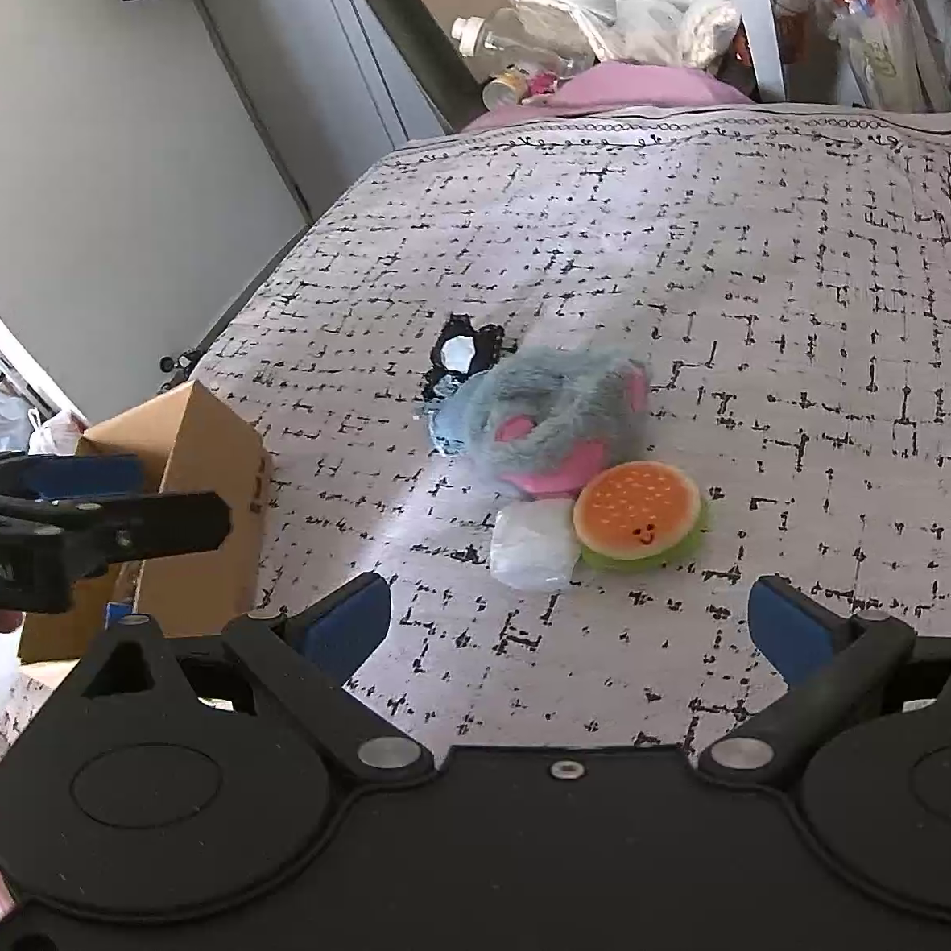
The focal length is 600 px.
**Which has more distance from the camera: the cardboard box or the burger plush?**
cardboard box

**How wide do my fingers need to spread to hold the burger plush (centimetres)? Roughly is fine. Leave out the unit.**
6

